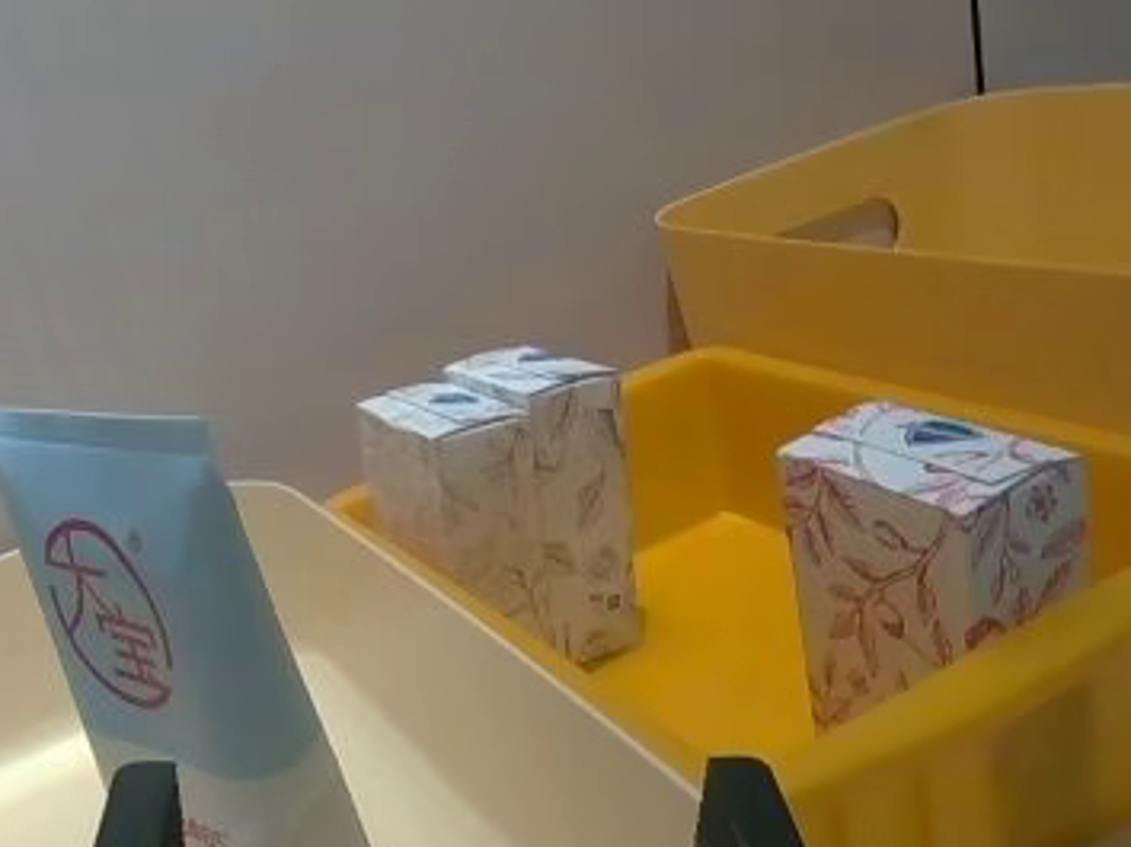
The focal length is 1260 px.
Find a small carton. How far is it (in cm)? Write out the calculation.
Location: (931, 528)
Opposite edges: (796, 572), (1083, 531)
Apparent span = sqrt((1083 - 796)^2 + (572 - 531)^2) = 290 px
Actual span ≈ 6.7 cm
Distance = focal length * actual span / apparent span = 1260 * 6.7 / 290 = 29.1 cm
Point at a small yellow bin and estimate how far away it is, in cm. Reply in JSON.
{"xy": [960, 787], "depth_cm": 26.8}
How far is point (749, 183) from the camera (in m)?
0.54
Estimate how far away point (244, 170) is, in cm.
45.7
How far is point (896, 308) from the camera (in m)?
0.40
